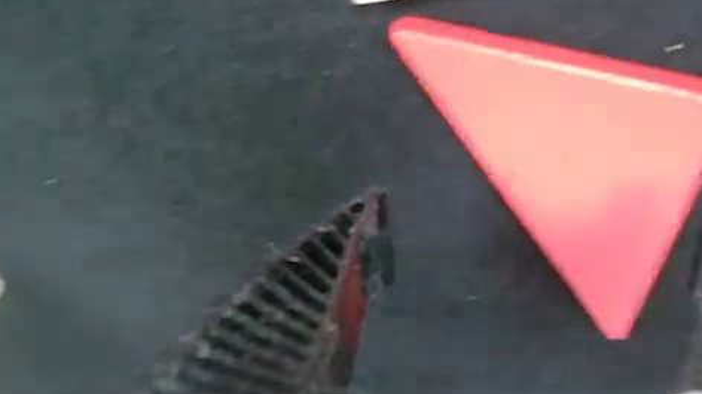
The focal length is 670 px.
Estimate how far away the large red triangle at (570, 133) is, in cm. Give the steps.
True size ≈ 4.5 cm
Opposite edges: (495, 189), (659, 68)
Size in the image = √((659 - 495)² + (189 - 68)²) = 204 px
Distance = focal length · true size / size in the image = 670 · 4.5 / 204 = 14.8 cm
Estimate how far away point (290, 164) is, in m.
0.166
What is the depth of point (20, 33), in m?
0.155
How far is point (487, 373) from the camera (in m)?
0.196
